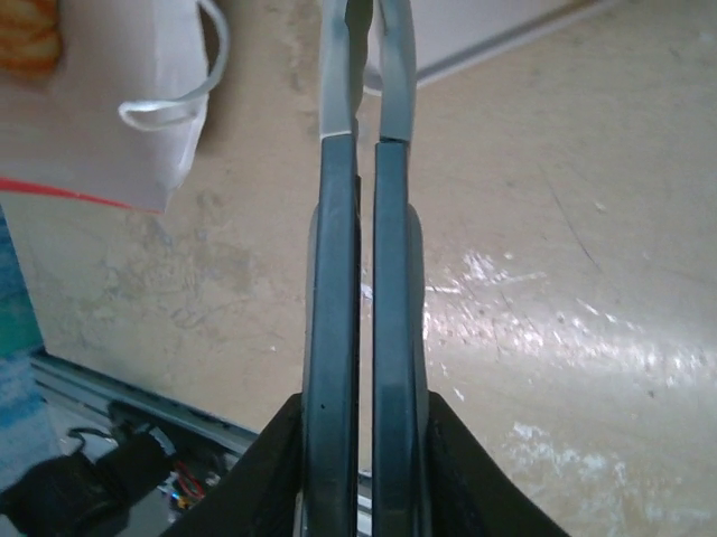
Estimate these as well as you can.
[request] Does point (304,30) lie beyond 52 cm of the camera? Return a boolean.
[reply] false
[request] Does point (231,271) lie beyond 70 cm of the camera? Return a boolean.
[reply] false
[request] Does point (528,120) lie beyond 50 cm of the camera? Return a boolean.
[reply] false
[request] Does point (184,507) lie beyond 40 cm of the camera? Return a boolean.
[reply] true
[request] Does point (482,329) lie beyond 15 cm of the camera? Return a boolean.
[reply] true
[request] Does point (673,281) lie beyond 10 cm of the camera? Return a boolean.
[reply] true
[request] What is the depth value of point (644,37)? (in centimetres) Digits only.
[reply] 18.0
